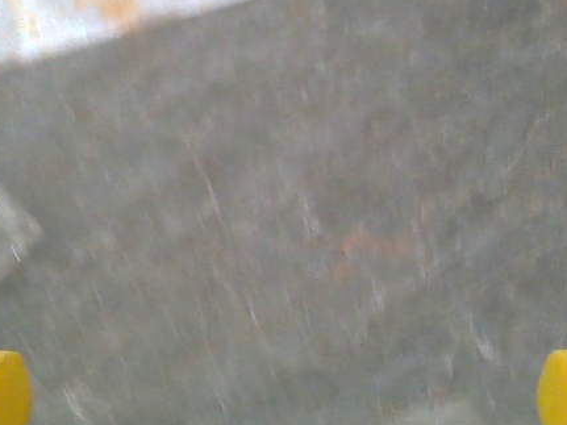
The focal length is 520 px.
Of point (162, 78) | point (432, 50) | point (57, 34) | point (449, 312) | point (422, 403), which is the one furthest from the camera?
point (57, 34)

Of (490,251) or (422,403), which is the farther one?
(490,251)

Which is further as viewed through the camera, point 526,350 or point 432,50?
point 432,50

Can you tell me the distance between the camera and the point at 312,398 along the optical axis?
228 millimetres

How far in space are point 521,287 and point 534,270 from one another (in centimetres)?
1.2

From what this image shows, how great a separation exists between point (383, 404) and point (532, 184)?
0.140 m

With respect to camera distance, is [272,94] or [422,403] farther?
[272,94]

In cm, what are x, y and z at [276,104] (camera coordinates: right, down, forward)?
(-0.5, -7.2, 34.0)

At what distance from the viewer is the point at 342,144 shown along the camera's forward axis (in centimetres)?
31.1

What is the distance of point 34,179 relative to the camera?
33.8 centimetres

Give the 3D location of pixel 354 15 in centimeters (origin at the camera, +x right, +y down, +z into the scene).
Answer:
(5.4, -15.1, 38.5)

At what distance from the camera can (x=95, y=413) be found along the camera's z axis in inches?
9.45

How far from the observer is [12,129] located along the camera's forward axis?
37.2 centimetres

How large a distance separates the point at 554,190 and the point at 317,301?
138mm

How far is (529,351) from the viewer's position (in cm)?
22.4

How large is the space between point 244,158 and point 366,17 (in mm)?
157

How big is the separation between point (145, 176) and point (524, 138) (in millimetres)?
227

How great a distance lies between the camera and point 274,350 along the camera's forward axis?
24.3 cm

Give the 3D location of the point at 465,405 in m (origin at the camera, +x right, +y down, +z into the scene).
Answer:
(0.075, 0.079, 0.216)

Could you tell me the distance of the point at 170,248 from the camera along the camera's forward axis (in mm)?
287

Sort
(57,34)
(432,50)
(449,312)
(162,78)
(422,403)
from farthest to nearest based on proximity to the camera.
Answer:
1. (57,34)
2. (162,78)
3. (432,50)
4. (449,312)
5. (422,403)

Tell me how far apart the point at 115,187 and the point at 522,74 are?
26.7 cm

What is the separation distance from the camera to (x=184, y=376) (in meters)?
0.243
